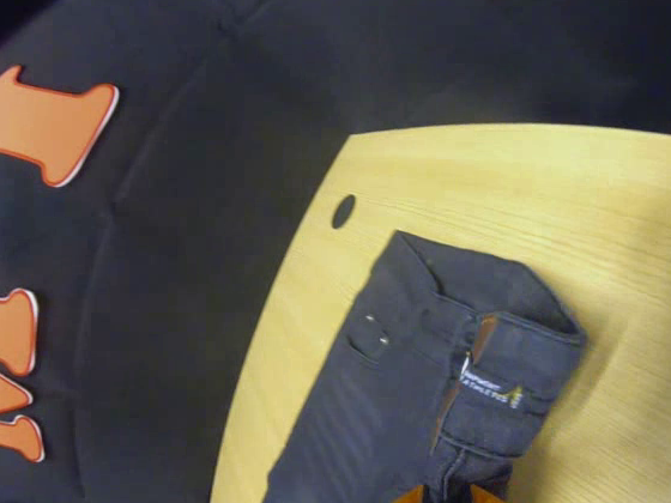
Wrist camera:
The camera depth at the point at (499, 407) is 6 in.
The camera depth at the point at (340, 151) is 25 in.
The camera depth at the point at (594, 454) is 5 in.
The camera depth at the point at (600, 298) is 7 in.
The camera depth at the point at (197, 261) is 22 in.
The camera depth at the point at (489, 127) is 13 in.
The point at (561, 82) sits 21 in from the camera.
